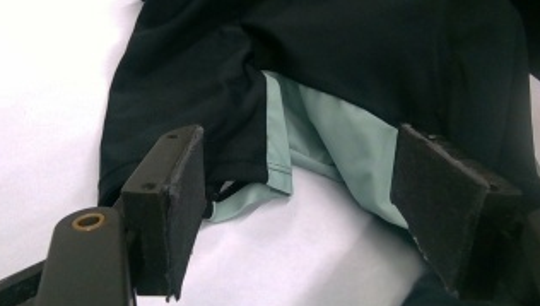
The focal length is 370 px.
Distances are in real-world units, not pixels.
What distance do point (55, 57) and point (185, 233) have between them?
7.36 inches

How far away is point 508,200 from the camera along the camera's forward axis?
0.233 feet

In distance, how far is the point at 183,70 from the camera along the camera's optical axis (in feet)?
0.747

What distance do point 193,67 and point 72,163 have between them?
0.089 meters

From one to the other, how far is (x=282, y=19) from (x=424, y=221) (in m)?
0.187

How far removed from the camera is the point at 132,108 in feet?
0.690

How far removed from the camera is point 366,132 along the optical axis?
0.221 m

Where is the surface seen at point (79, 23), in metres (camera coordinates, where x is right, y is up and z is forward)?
(-0.124, 0.085, 0.237)

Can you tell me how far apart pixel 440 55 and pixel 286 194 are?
12.8cm

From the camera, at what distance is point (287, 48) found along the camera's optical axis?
0.234 m

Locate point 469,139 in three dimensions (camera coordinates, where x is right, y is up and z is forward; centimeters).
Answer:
(12.2, 0.8, 22.9)

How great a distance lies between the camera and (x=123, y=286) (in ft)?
0.181

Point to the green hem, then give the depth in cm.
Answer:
(275, 175), 21.2 cm

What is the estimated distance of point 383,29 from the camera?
0.757 ft

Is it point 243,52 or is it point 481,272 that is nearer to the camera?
point 481,272

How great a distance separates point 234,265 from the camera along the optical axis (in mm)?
191

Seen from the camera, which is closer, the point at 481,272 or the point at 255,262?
the point at 481,272
